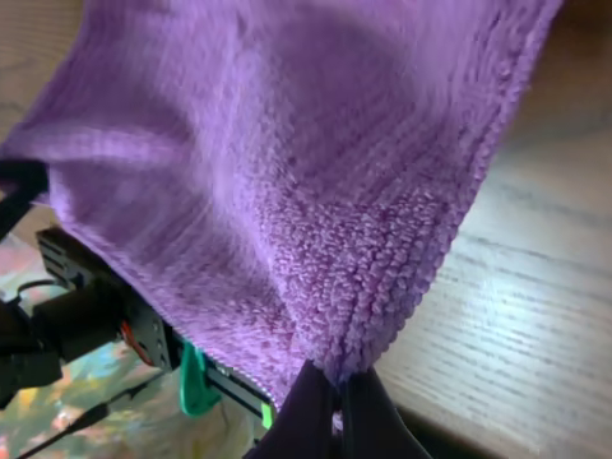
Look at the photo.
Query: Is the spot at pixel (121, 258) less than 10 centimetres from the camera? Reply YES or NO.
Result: NO.
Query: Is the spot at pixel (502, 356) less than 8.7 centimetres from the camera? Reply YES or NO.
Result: NO.
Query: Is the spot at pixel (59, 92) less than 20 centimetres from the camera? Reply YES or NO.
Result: NO.
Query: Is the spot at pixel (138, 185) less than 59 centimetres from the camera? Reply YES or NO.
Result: YES.
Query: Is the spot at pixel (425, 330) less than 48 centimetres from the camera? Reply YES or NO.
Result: YES.
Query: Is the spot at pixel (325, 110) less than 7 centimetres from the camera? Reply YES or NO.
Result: NO.
